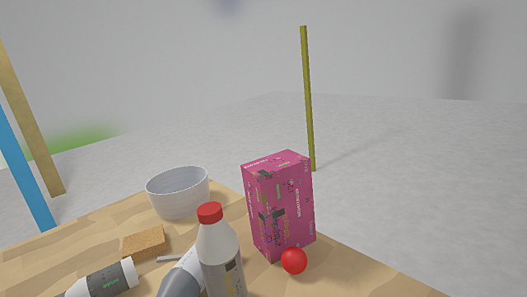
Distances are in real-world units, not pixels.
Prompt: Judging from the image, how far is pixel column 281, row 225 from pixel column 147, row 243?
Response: 25 centimeters

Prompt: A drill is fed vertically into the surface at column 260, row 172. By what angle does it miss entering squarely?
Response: 1°

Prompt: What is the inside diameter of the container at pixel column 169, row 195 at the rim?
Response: 13 centimeters

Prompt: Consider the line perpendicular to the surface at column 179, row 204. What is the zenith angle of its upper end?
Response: 84°

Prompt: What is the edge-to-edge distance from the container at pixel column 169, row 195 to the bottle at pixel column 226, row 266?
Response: 22 centimeters

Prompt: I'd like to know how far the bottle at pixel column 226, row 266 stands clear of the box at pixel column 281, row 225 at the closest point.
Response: 6 centimeters

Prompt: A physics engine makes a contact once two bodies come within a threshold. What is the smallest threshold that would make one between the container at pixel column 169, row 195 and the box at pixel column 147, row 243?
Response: 4 centimeters

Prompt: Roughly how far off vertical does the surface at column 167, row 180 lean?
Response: 5°

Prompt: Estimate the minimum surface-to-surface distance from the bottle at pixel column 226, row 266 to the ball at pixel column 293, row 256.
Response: 6 centimeters

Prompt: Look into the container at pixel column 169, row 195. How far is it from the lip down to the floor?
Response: 7 centimeters

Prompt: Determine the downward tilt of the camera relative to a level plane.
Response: 21°

